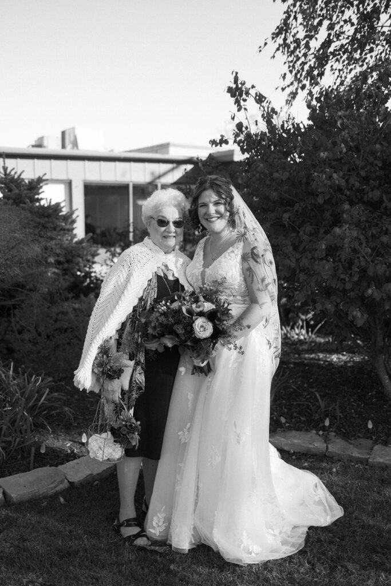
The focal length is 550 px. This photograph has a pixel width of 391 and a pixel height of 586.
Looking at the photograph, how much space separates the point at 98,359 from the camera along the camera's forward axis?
3.06 m

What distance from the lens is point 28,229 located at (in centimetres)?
634

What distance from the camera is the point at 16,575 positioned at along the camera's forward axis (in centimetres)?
284

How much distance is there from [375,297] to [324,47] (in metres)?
3.47

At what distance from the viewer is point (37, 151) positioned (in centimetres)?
1108

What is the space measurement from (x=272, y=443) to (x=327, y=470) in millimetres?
509

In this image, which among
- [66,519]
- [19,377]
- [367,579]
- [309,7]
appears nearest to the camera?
[367,579]

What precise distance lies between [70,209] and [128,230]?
2.96 meters

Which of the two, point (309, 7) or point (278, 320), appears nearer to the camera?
point (278, 320)

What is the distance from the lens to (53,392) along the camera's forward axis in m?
5.25

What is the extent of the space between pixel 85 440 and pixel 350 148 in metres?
3.11

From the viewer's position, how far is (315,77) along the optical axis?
565 cm

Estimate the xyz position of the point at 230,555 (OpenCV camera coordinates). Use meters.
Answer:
(0.19, 1.41, 2.94)

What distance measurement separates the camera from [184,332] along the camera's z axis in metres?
2.94

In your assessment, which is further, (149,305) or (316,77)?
(316,77)

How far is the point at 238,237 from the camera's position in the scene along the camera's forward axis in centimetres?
324

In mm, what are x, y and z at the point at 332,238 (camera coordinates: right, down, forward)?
(1042, -416, 4168)

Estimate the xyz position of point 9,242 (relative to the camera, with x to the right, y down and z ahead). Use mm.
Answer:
(-1839, -501, 5410)

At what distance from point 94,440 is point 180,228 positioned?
1346 mm

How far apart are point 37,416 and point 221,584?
7.84 ft

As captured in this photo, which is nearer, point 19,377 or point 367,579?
point 367,579

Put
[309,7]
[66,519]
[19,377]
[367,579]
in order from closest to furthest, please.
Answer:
[367,579]
[66,519]
[19,377]
[309,7]

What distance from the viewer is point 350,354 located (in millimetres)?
6836
